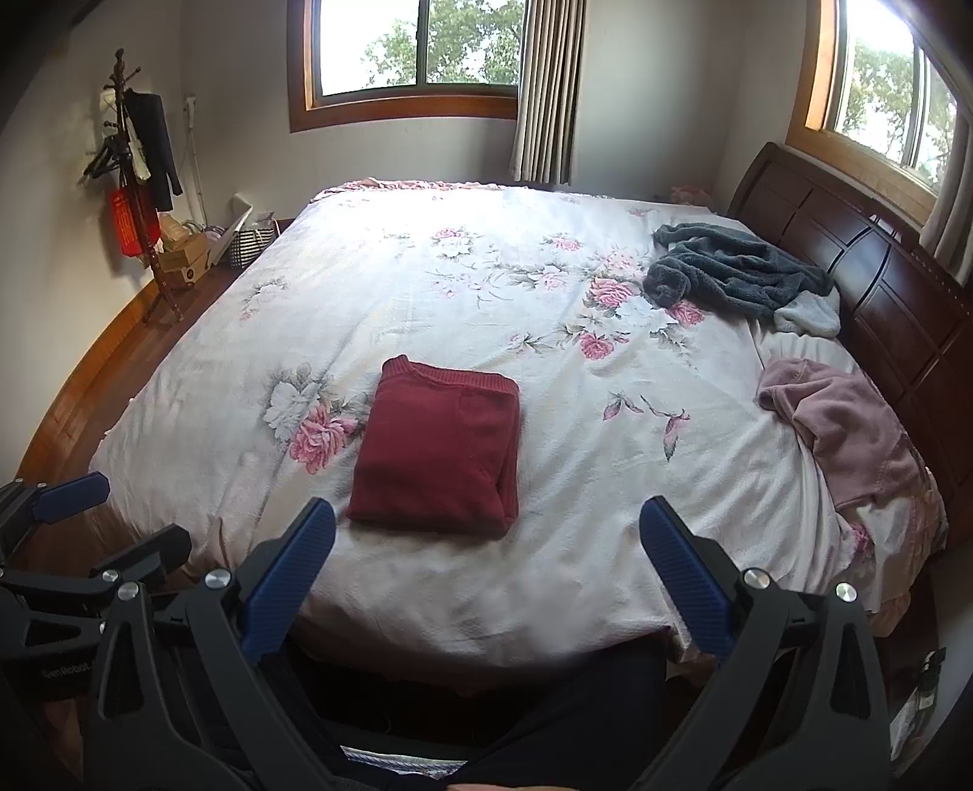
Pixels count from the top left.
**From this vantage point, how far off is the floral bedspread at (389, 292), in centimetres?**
88.5 cm.

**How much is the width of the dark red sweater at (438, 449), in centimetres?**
23.9 cm.

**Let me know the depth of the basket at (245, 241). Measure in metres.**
1.765 m.

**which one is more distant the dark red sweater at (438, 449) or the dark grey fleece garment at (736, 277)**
The dark grey fleece garment.

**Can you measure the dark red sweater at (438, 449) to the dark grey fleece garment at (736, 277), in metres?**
0.950 m.

